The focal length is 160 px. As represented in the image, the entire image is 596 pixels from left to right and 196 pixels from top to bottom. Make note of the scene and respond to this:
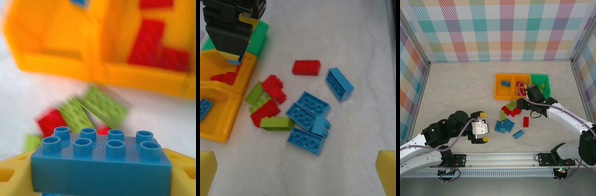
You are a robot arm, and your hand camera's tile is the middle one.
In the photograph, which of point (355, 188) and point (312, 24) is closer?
point (355, 188)

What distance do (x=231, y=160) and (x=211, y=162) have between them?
1.007 feet

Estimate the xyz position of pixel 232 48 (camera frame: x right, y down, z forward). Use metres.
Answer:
(-0.100, -0.074, 0.240)

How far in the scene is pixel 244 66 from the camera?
423mm

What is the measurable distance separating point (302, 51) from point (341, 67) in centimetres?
12.2

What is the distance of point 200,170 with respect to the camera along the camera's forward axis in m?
0.08

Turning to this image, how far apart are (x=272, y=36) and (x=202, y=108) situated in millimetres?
298

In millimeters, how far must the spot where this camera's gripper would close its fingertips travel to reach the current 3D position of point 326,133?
205

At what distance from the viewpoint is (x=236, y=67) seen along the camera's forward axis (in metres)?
0.50

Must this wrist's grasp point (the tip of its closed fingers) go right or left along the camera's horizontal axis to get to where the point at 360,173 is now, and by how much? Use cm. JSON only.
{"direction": "right", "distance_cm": 10.1}

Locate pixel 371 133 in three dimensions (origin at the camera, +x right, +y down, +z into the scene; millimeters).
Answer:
(128, 62, 277)

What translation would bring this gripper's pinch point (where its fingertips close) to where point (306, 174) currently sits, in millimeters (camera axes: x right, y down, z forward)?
(15, 102, 193)

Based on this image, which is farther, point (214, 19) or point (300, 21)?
point (300, 21)

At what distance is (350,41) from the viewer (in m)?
0.38

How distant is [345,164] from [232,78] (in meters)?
0.36

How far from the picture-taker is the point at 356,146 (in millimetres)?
276

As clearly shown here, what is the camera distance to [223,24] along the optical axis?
21.9 centimetres

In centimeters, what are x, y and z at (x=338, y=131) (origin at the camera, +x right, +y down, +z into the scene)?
(7.5, 6.3, 29.9)

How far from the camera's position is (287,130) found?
0.34 m

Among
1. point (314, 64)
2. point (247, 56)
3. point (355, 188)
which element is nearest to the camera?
point (355, 188)

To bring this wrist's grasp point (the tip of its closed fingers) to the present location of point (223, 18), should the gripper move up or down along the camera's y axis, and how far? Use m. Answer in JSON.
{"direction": "up", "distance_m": 0.142}

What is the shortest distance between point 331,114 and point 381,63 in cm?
14.9

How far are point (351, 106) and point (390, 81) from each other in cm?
8.6

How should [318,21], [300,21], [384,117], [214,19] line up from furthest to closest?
1. [300,21]
2. [318,21]
3. [384,117]
4. [214,19]

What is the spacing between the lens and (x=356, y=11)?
16.67 inches

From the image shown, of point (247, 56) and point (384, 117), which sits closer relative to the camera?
point (384, 117)

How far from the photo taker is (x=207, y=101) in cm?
44.3
